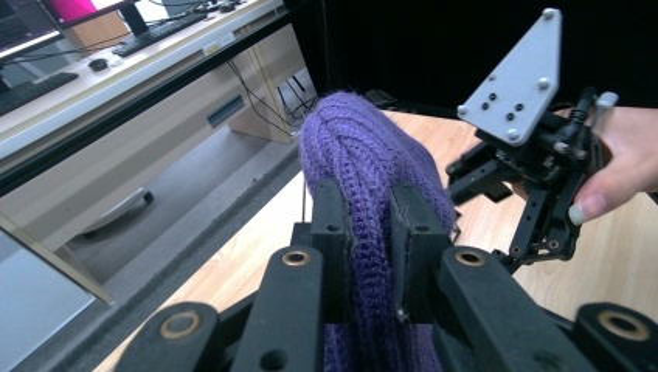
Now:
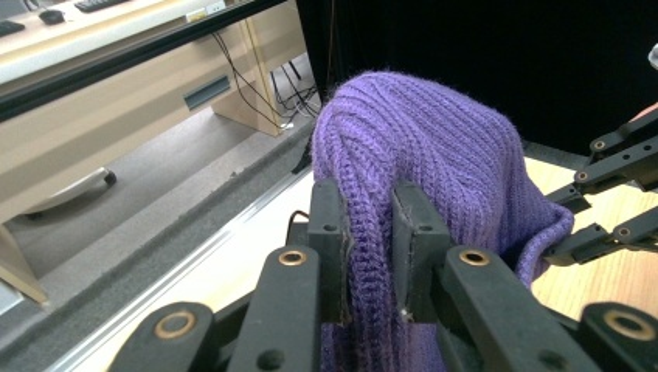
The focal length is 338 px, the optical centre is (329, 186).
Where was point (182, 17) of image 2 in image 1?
[200, 51]
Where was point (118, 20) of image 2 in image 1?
[150, 60]
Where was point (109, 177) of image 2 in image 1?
[147, 196]
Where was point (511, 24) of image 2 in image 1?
[478, 20]
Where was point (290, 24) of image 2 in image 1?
[291, 43]
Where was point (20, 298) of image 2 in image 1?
[93, 298]
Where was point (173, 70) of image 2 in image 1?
[195, 96]
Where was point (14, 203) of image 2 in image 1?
[83, 219]
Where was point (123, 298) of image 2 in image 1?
[174, 291]
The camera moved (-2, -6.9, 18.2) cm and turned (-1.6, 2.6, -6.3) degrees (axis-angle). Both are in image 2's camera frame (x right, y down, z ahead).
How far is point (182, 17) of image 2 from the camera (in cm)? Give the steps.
In image 1: (200, 51)
Lens distortion: small
Without the rotation = (200, 51) rotated by (1.6, -2.6, 6.3) degrees = (197, 23)
Shift in x = 197 - 182 = 15 px
Pixels from centre = 197 - 329 = -132 px
Depth = (focal length * move right - pixels from centre * move ahead) / shift = (338 * (-2) - (-132) * 18.2) / 15 = (-676 - (-2402.4)) / 15 = 1726.4 / 15 = 115.1 cm
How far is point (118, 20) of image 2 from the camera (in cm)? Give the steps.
In image 1: (150, 60)
Lens distortion: small
Without the rotation = (150, 60) rotated by (1.6, -2.6, 6.3) degrees = (144, 25)
Shift in x = 144 - 118 = 26 px
Pixels from centre = 144 - 329 = -185 px
Depth = (focal length * move right - pixels from centre * move ahead) / shift = (338 * (-2) - (-185) * 18.2) / 26 = (-676 - (-3367)) / 26 = 2691 / 26 = 103.5 cm
